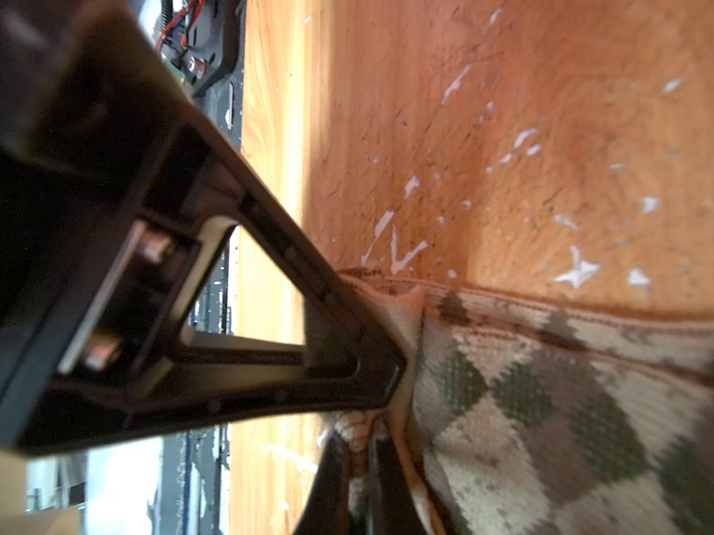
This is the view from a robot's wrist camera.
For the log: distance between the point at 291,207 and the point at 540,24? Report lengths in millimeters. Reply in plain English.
Between the point at 291,207 and the point at 540,24, the distance is 113 millimeters.
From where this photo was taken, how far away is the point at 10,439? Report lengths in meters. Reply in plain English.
Looking through the camera, the point at 10,439 is about 0.049 meters away.
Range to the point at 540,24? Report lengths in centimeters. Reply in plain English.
The camera is separated from the point at 540,24 by 7.7 centimeters.
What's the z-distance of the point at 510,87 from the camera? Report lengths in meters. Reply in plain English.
The depth of the point at 510,87 is 0.081 meters.
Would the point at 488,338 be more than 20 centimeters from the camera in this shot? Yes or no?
no
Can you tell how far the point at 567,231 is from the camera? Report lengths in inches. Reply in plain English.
In this image, the depth of the point at 567,231 is roughly 2.8 inches.
